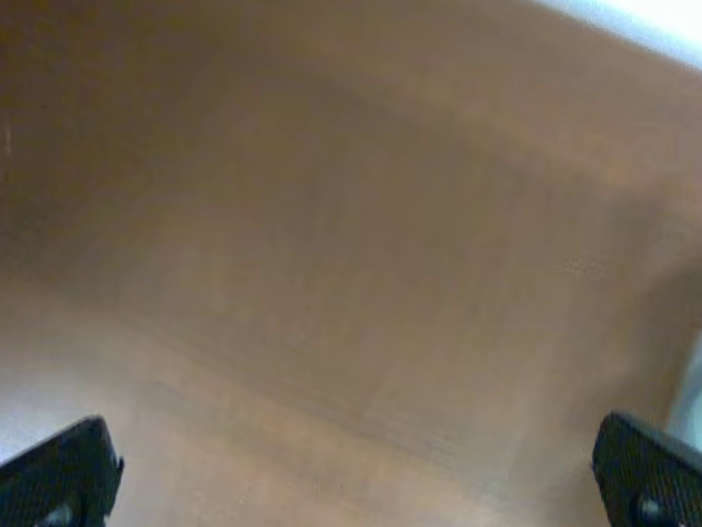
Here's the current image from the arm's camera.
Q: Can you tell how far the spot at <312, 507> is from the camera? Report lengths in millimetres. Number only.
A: 397
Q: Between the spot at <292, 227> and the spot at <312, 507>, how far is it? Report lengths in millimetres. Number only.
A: 226
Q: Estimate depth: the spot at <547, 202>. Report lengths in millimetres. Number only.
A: 416
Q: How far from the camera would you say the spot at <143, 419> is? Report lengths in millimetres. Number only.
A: 408
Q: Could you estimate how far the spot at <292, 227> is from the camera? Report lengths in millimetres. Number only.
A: 421
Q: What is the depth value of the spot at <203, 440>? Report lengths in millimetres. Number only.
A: 405
